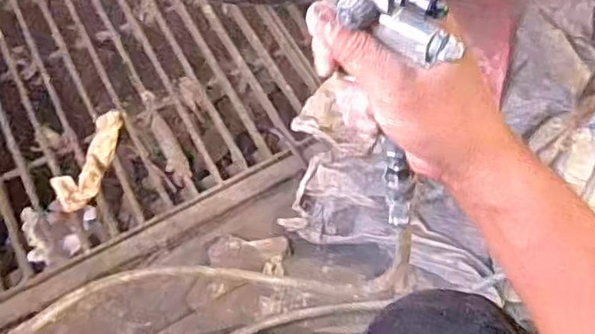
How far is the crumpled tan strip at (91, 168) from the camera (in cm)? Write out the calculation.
Endpoints: (124, 117), (58, 203)
Actual size ≈ 16.4 cm
Size in pixels = √((124 - 58)² + (203 - 117)²) = 108 px
Focal length ≈ 600 px
Distance = focal length × actual size / size in pixels = 600 × 16.4 / 108 = 91.1 cm
